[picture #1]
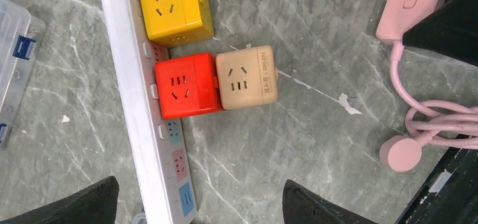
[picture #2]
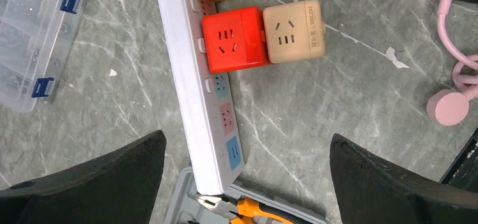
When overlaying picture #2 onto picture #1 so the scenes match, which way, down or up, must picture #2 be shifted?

Down.

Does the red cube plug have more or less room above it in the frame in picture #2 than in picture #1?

Less.

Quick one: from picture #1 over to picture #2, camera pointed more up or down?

Down.

